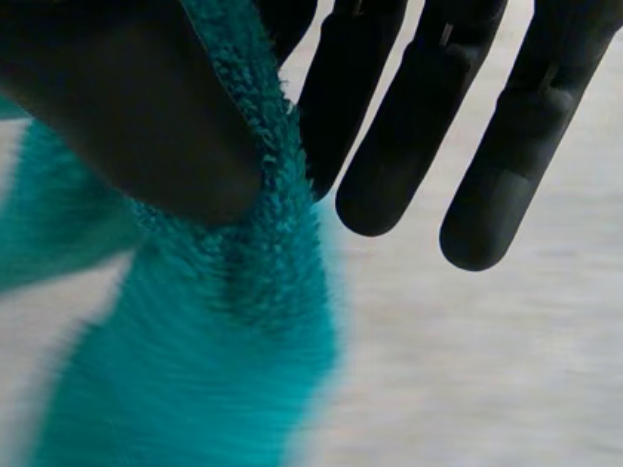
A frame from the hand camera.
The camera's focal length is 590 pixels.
Prompt: Tell me if point x=509, y=34 is beyond 1000 millimetres from the camera. True or false?
Response: false

Prompt: Please estimate how far point x=548, y=386 lies from point x=9, y=445. Reply in plain English.
Response: That's roughly 569 millimetres.

Prompt: Distance from camera: which is greater, point x=9, y=445 or point x=419, y=280? Reply in plain English.
Response: Point x=419, y=280, it's more distant.

Prompt: Give the depth of point x=536, y=312 relative to the camera. Reply in plain English.
Response: 678 millimetres, roughly.

